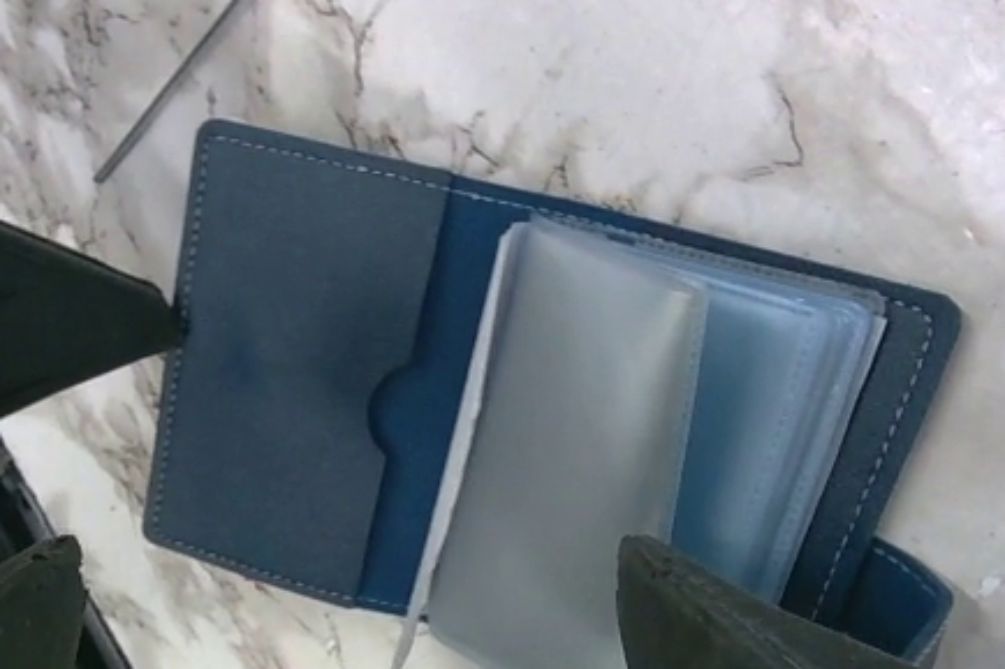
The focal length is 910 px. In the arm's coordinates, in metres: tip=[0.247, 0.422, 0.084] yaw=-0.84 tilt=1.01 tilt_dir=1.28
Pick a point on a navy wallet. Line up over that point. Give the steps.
Navy wallet: at (336, 265)
Going straight down, the gripper lands at: (513, 519)
Error right in the picture ≈ -0.034 m
Error up in the picture ≈ 0.055 m
Picture right, in the arm's axes = (cos(yaw), sin(yaw)) = (cos(-0.84), sin(-0.84)) = (0.667, -0.745)
Picture up, in the arm's axes = (-sin(yaw), cos(yaw)) = (0.745, 0.667)
Move = error right * picture right + error up * picture up = -0.034 * (0.667, -0.745) + 0.055 * (0.745, 0.667) = (0.018, 0.062) m
New position = tip + move = (0.247, 0.422) + (0.018, 0.062) = (0.265, 0.484) m
Distance to move = sqrt(0.018^2 + 0.062^2) = 0.065 m
Already lined up (within 0.02 m)? 0.065 >= 0.02, so no
